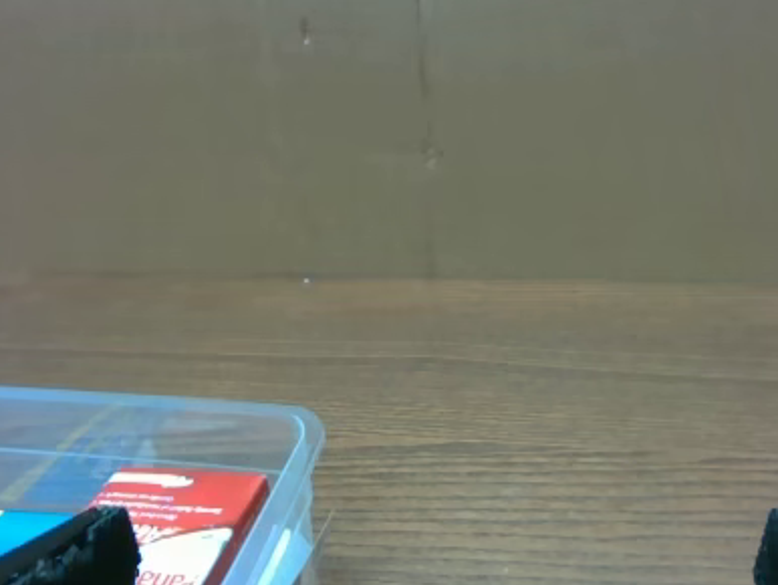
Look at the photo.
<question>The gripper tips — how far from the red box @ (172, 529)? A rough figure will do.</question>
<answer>19 centimeters.</answer>
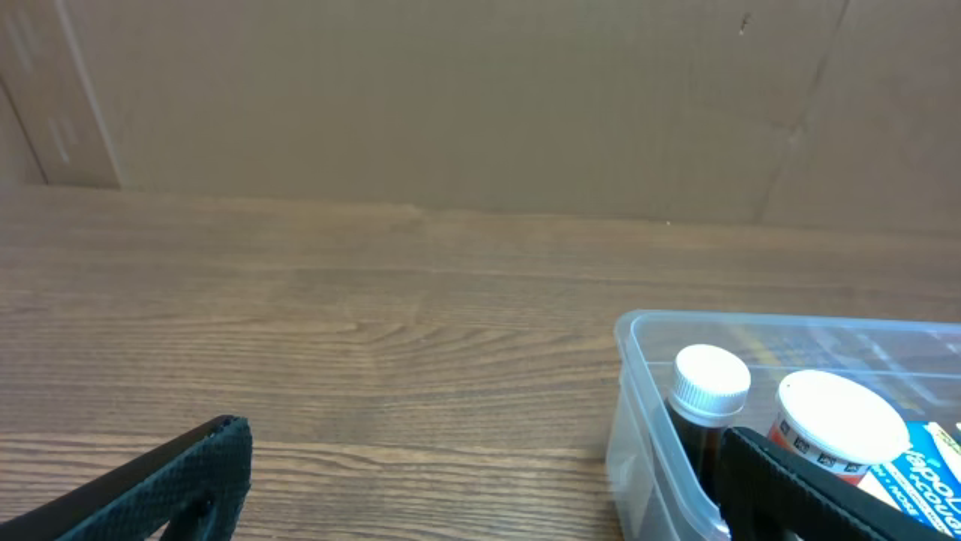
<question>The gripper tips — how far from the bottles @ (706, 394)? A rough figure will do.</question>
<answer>13 centimeters.</answer>
